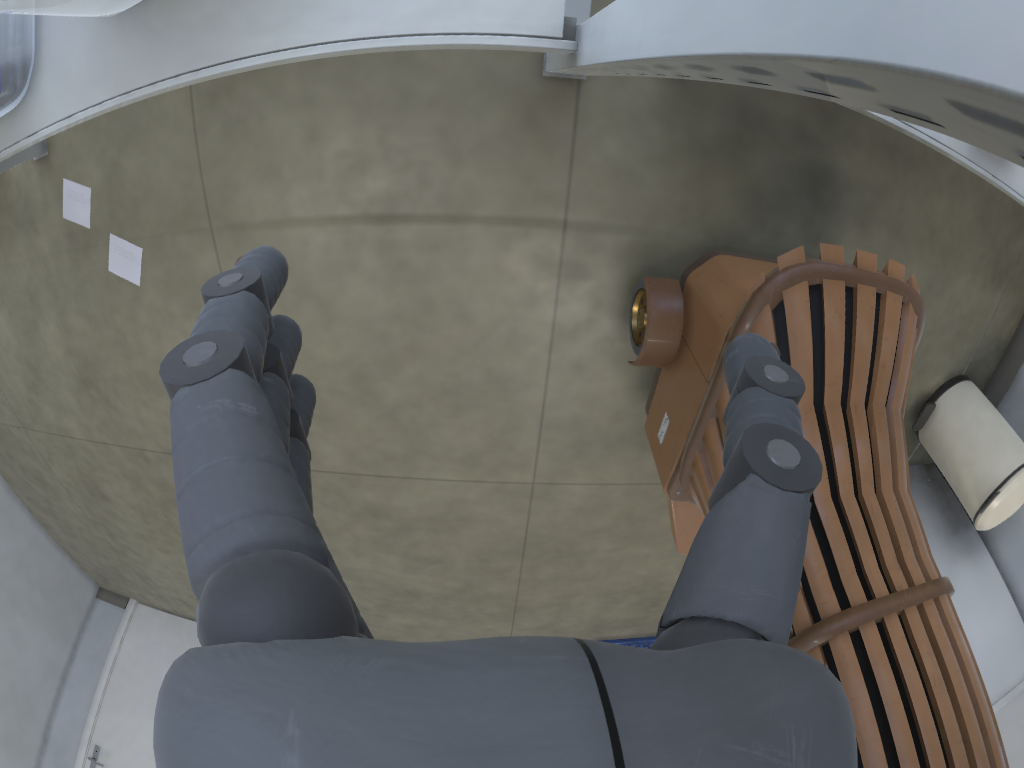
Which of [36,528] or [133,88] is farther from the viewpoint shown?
[36,528]

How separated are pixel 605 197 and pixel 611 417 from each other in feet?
1.463

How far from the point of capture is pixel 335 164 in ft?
1.975

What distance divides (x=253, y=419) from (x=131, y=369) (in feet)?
3.792

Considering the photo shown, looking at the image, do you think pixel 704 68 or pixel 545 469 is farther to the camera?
pixel 545 469

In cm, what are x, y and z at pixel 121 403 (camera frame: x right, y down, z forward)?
(-101.6, 5.1, 89.4)

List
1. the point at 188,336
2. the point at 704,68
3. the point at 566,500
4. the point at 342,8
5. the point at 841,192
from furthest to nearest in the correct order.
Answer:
the point at 566,500
the point at 188,336
the point at 841,192
the point at 342,8
the point at 704,68

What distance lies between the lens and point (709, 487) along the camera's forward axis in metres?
0.577

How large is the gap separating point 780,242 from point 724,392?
0.356m

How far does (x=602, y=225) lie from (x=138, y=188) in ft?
2.700

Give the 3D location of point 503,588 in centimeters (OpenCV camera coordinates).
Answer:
(-2.7, 65.3, 137.1)

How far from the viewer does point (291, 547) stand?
4.6cm

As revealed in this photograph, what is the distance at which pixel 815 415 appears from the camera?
0.450 meters

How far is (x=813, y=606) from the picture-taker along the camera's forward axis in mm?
376

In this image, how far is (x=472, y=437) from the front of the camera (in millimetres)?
947

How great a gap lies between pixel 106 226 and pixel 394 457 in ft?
2.634

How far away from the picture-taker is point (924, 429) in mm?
910

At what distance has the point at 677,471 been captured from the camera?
0.653 metres

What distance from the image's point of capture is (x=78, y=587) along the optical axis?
1.631 metres

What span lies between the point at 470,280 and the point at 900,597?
737 mm

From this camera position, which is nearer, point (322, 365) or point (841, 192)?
point (841, 192)

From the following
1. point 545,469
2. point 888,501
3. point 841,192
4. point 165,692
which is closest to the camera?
point 165,692

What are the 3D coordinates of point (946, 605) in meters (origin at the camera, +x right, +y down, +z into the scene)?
(0.492, 0.251, 0.310)
